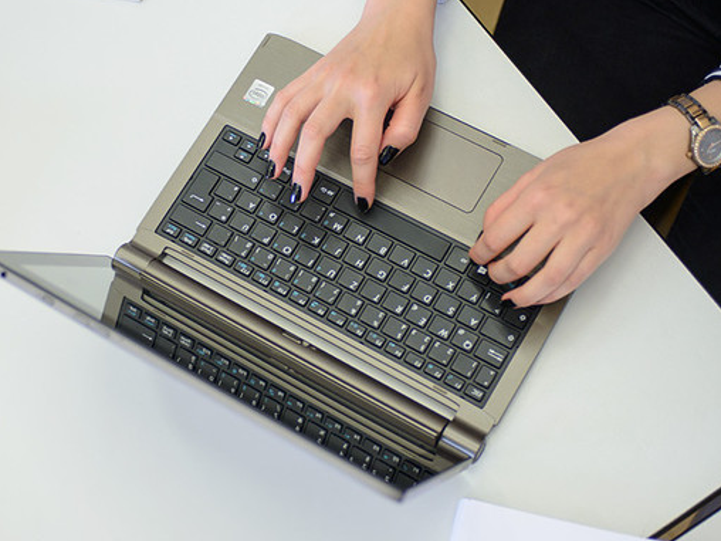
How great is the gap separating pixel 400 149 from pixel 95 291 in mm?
267

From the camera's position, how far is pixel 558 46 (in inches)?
40.7

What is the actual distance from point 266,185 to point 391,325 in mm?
151

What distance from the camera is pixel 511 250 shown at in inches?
27.2

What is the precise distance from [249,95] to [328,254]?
0.16 meters

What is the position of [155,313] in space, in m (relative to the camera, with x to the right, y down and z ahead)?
(-0.16, 0.03, 0.67)

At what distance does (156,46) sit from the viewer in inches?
31.5

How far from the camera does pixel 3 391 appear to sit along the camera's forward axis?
687mm

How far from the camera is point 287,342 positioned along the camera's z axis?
0.64m

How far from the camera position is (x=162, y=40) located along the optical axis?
80 cm

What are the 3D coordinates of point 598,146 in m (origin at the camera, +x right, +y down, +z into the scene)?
(0.19, -0.10, 0.74)

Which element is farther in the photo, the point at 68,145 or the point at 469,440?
the point at 68,145

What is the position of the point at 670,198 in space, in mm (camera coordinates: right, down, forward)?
(399, -95, 1204)

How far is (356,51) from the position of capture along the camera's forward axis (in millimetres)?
737

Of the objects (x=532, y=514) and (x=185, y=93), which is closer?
(x=532, y=514)

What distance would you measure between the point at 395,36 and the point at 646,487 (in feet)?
1.33

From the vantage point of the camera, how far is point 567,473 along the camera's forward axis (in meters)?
0.68

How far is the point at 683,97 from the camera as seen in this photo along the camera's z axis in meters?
0.78

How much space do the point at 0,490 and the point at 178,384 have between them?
0.52 ft

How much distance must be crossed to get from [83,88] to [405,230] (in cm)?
33
